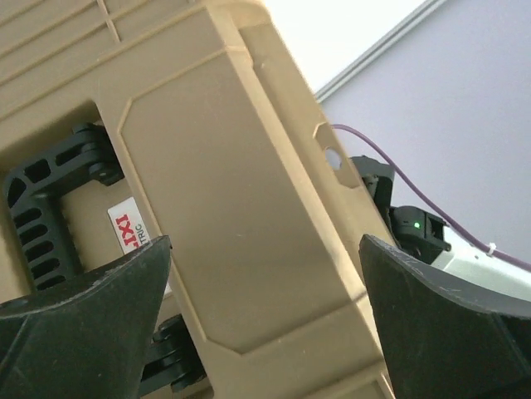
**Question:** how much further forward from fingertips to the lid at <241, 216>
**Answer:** About 0.024 meters.

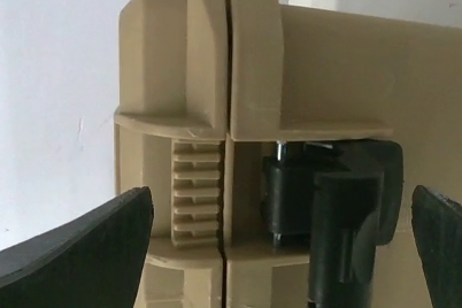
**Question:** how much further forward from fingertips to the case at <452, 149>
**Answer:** About 0.062 meters.

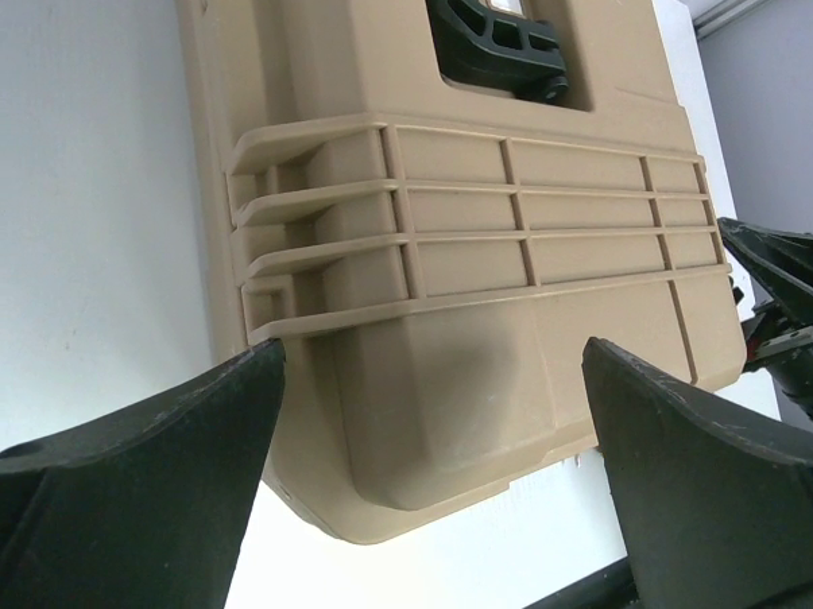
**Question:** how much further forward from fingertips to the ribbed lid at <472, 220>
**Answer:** About 0.046 meters.

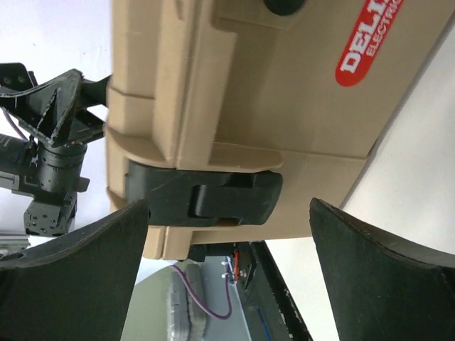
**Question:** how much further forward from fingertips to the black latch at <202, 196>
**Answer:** About 0.024 meters.

